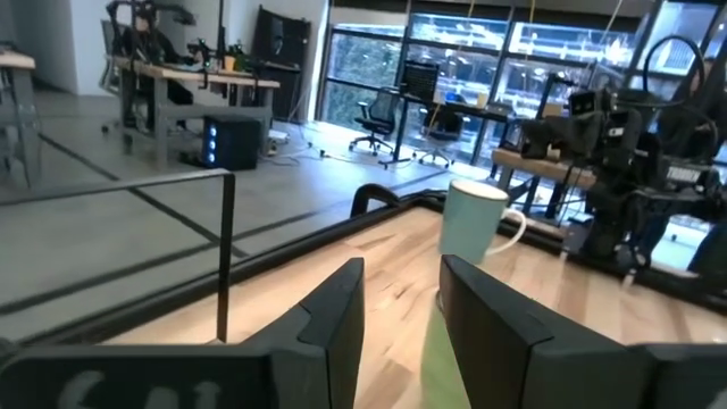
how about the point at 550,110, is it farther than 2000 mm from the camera Yes
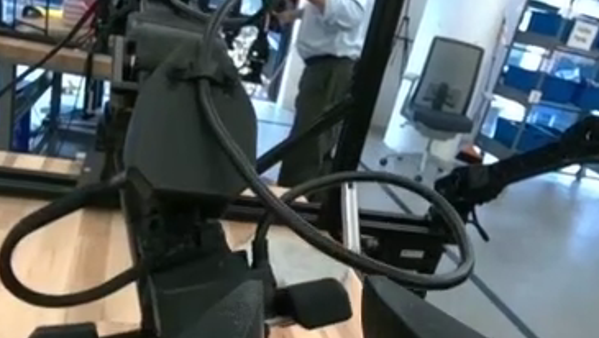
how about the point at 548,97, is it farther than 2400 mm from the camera Yes
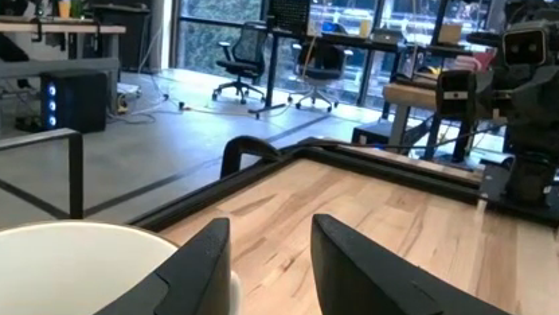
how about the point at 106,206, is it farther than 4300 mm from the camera No
